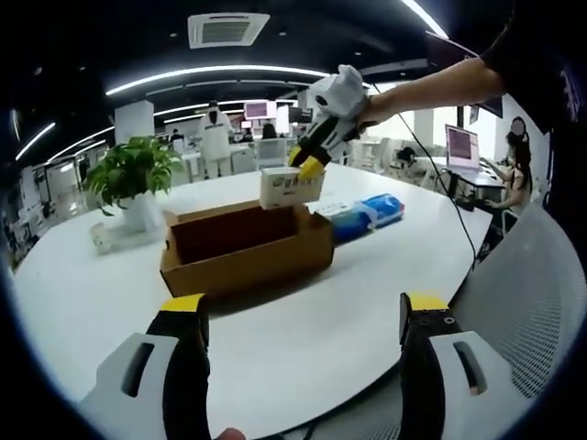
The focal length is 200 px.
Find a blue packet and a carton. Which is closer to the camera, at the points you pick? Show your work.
Blue packet: pixel (371, 213), depth ≈ 48.2 cm
Carton: pixel (290, 187), depth ≈ 31.8 cm
Depths: 31.8 < 48.2
Closer: carton
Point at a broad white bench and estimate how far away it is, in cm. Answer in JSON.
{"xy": [303, 321], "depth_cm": 24.9}
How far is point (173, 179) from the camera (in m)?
2.630
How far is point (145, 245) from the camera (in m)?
0.414
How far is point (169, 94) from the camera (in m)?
3.892
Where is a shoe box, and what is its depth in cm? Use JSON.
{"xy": [248, 252], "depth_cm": 26.7}
